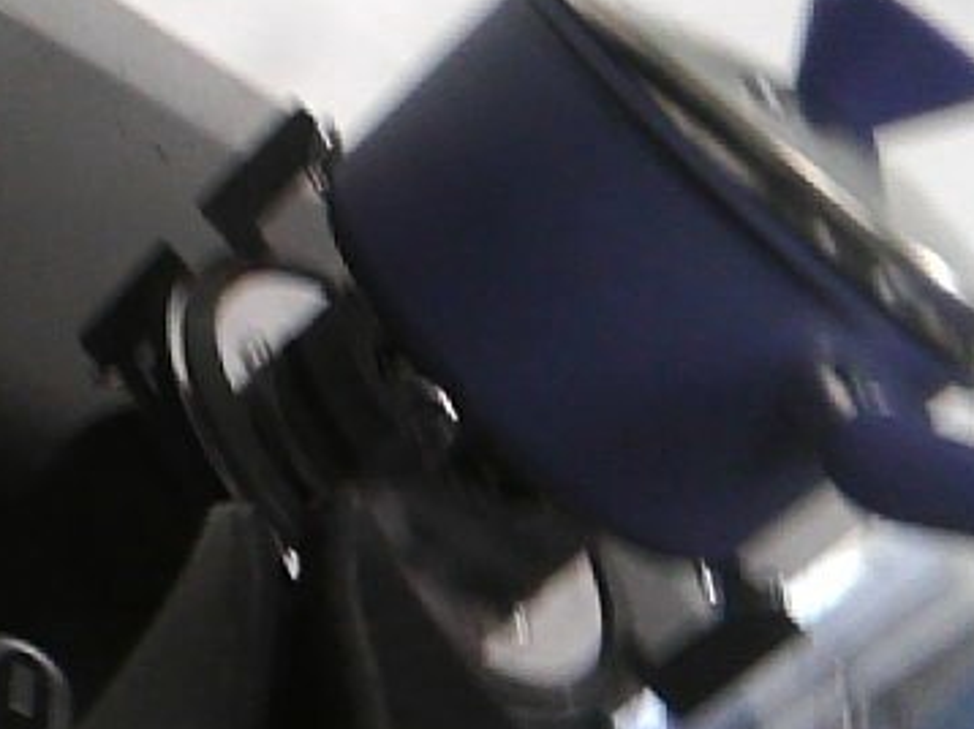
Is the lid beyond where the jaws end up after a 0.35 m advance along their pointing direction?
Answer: Nope
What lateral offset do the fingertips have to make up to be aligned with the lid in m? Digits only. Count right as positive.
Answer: 0.116
